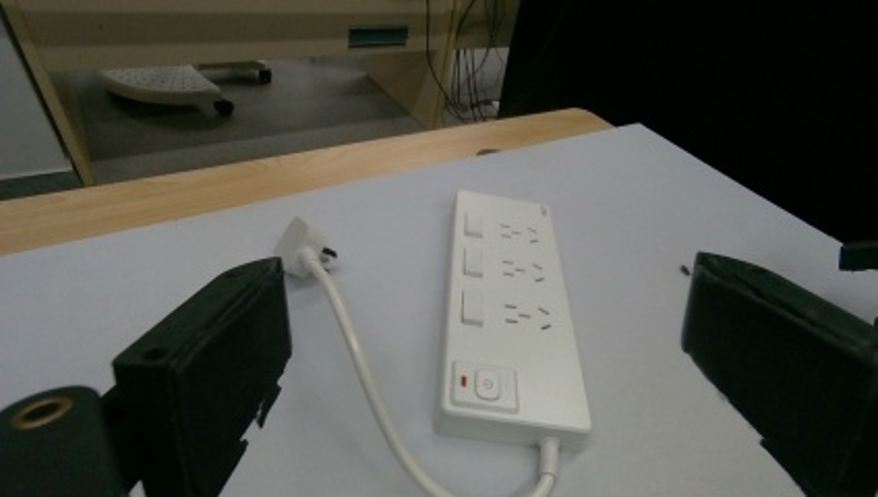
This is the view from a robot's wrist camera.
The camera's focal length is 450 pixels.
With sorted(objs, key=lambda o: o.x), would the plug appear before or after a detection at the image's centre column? Before.
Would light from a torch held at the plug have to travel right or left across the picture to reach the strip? Right.
